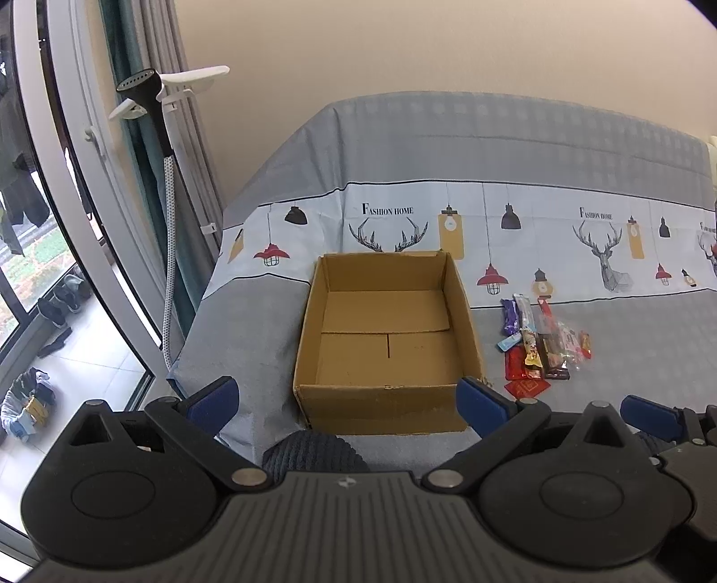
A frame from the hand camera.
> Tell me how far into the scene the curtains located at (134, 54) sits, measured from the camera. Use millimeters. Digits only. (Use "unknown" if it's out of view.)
594
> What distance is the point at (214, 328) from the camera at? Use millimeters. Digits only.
528
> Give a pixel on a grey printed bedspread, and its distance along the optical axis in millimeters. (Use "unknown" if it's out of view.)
(515, 148), 750 mm
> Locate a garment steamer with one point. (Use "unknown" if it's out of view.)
(143, 85)
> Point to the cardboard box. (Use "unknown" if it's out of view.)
(387, 340)
